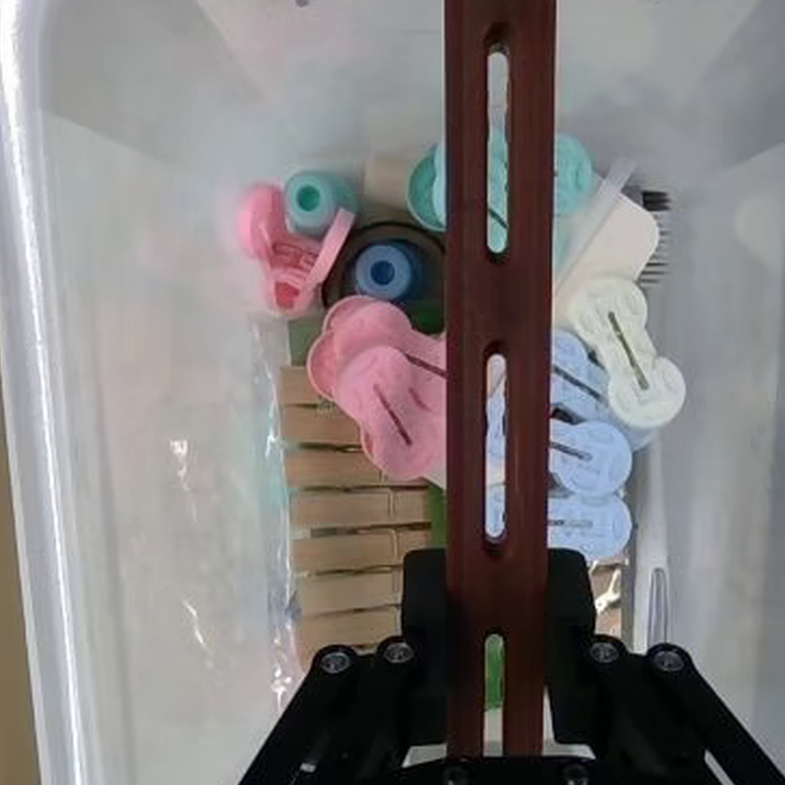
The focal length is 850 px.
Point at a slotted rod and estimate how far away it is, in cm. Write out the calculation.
Location: (499, 337)
Edges: (445, 364), (551, 364)
Size in the image = 551 - 445 = 106 px
Actual size ≈ 1.9 cm
Distance = focal length * actual size / size in the image = 850 * 1.9 / 106 = 15.2 cm
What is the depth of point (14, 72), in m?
0.169
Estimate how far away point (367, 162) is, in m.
0.306
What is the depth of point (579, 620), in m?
0.161
